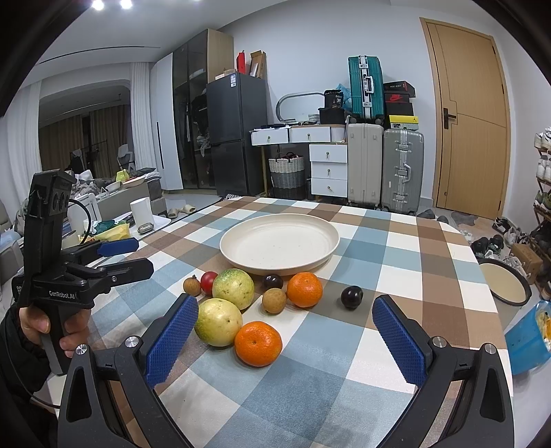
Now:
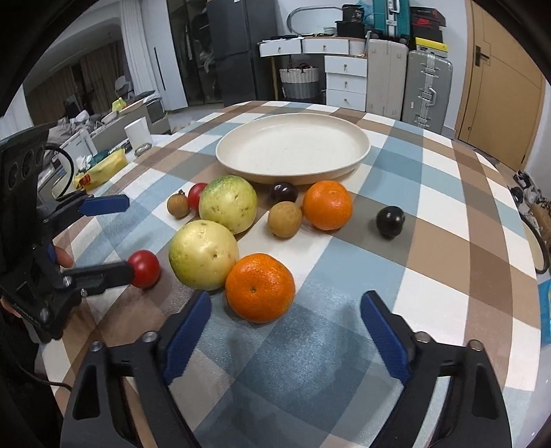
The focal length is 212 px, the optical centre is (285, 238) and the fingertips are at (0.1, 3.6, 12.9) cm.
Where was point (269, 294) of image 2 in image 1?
[265, 345]
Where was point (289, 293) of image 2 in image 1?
[278, 345]
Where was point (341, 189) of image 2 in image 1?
[313, 277]
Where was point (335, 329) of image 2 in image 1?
[311, 371]
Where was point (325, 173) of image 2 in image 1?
[303, 266]
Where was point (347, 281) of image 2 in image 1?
[320, 339]
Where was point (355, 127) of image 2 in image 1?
[329, 224]
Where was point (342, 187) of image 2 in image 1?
[314, 276]
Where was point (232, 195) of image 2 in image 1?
[237, 283]
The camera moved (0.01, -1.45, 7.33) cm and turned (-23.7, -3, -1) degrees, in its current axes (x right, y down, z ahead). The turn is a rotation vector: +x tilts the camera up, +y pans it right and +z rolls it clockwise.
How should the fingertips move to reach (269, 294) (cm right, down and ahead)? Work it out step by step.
Same point in image 1: (265, 345)
Lens distortion: too large to triangulate
Depth ≈ 11.7 cm
Right of the camera = (x − centre x) × depth / focal length = (269 − 285) × 11.7 / 212 = -0.9 cm
Down from the camera = (y − centre y) × depth / focal length = (294 − 238) × 11.7 / 212 = 3.1 cm
From the fingertips = (right, down, depth) − fingertips = (-0.9, 3.1, 11.7) − (0.1, 3.6, 12.9) = (-1.0, -0.5, -1.2) cm
Would closing now pinch that exact spot? yes
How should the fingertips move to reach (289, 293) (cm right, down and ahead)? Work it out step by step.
Same point in image 1: (278, 345)
Lens distortion: too large to triangulate
Depth ≈ 12.3 cm
Right of the camera = (x − centre x) × depth / focal length = (289 − 285) × 12.3 / 212 = 0.2 cm
Down from the camera = (y − centre y) × depth / focal length = (293 − 238) × 12.3 / 212 = 3.2 cm
From the fingertips = (right, down, depth) − fingertips = (0.2, 3.2, 12.3) − (0.1, 3.6, 12.9) = (0.1, -0.4, -0.6) cm
Would closing now pinch that exact spot? yes
